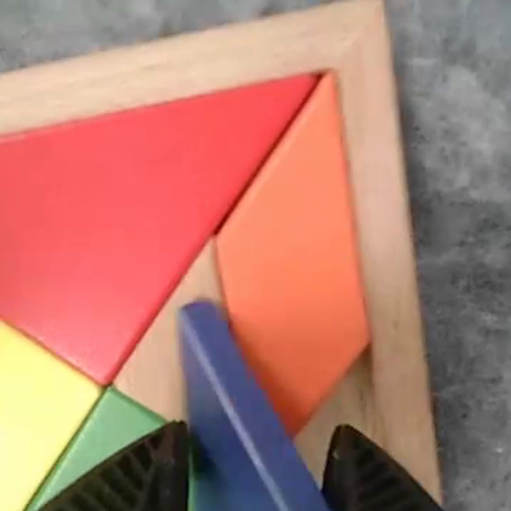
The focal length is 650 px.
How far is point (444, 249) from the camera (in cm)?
12.6
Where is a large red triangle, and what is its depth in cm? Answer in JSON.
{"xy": [70, 225], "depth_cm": 12.2}
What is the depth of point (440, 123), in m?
0.121
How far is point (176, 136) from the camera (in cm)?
11.7
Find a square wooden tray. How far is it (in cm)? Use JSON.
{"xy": [339, 39], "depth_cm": 11.1}
